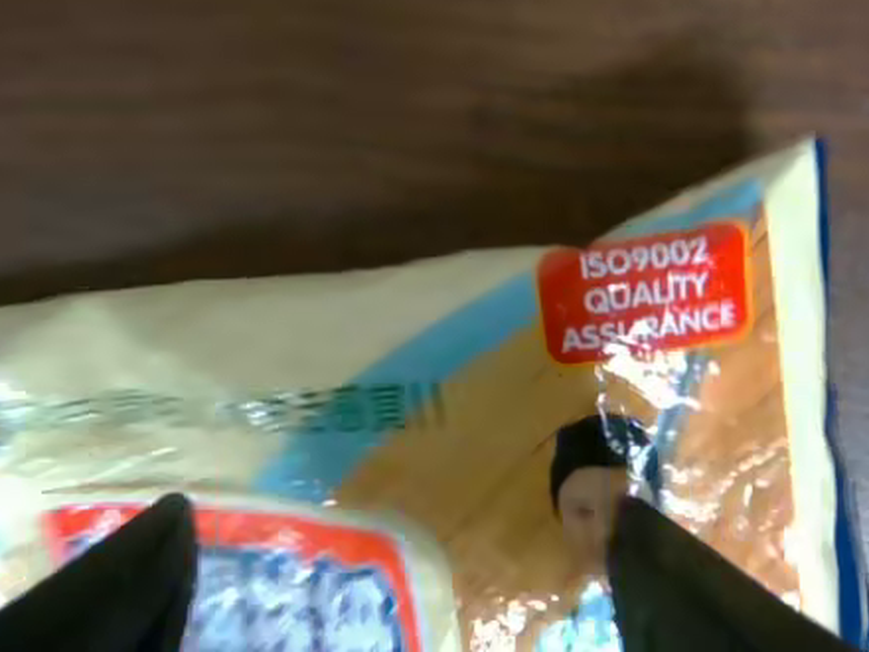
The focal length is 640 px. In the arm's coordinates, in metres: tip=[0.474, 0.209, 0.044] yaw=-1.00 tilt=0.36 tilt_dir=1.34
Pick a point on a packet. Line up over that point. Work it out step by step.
Packet: pixel (555, 386)
Spot straight below the gripper: (454, 419)
Gap right in the picture ≈ 0.021 m
Gap up in the picture ≈ 0.018 m
Picture right, in the arm's axes = (cos(yaw), sin(yaw)) = (cos(-1.00), sin(-1.00)) = (0.540, -0.841)
Picture up, in the arm's axes = (-sin(yaw), cos(yaw)) = (0.841, 0.540)
Move = gap right · picture right + gap up · picture up = 0.021 · (0.540, -0.841) + 0.018 · (0.841, 0.540) = (0.026, -0.008) m
New position = tip + move = (0.474, 0.209) + (0.026, -0.008) = (0.500, 0.201) m
Distance to move = √(0.026² + (-0.008)²) = 0.027 m
Lined up to begin with (within 0.02 m)? 0.027 ≥ 0.02, so no
